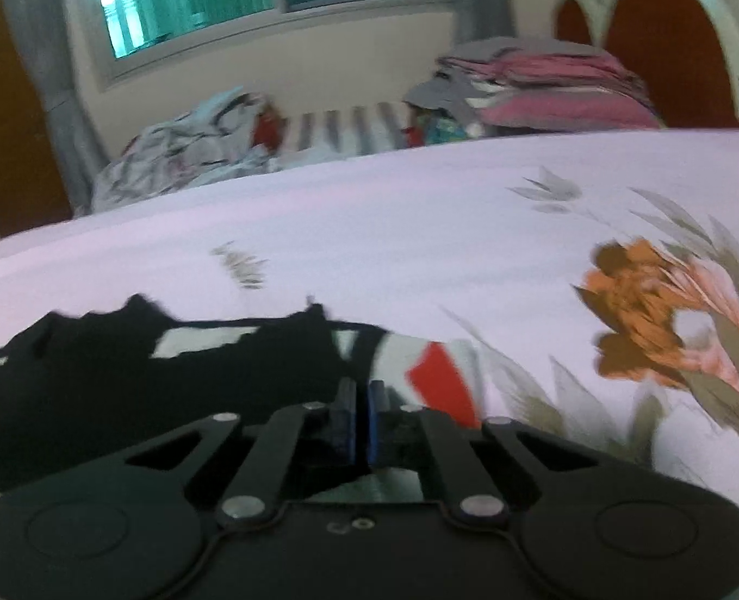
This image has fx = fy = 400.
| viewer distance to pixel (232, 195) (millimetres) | 332 |
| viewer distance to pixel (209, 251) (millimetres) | 271 |
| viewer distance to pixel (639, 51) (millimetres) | 823 |
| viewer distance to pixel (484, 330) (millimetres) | 188 |
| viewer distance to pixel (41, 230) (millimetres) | 381 |
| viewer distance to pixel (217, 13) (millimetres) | 1298 |
